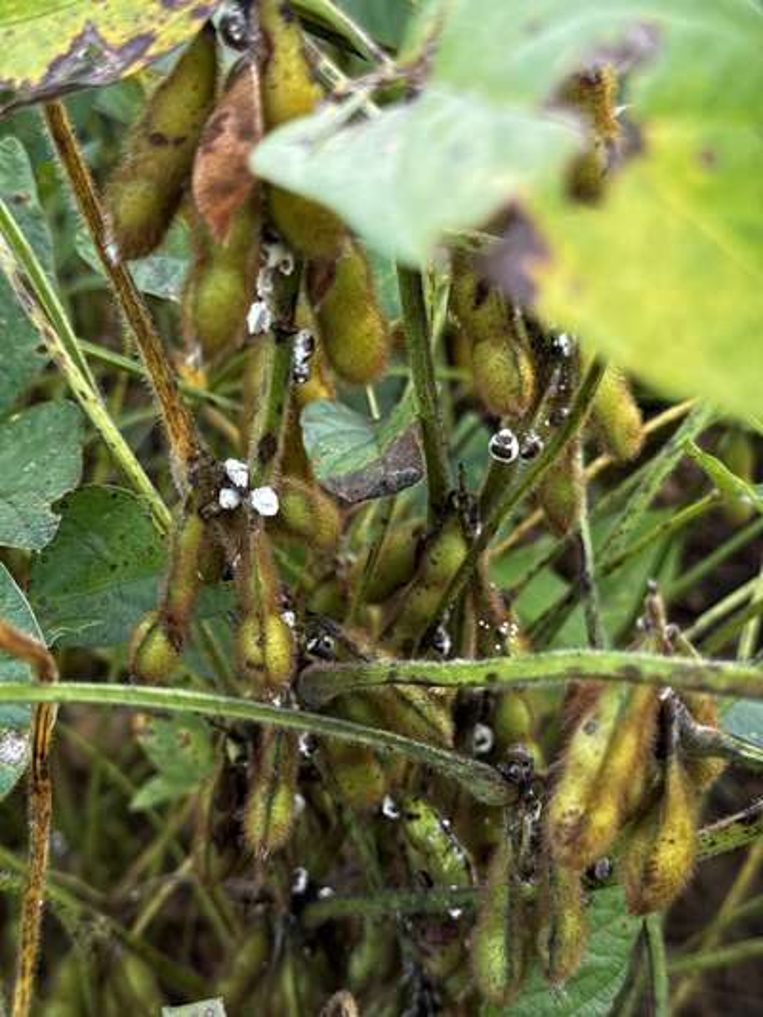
The small green leaflet seen at (361, 449) sits fifty-nine centimetres from the camera.
The distance between the camera and the green leaf seen at (416, 163) comes out to forty-one centimetres.
The estimated distance from the hairy stem seen at (128, 296) to the brown dried leaf seen at (227, 153) is twelve centimetres.
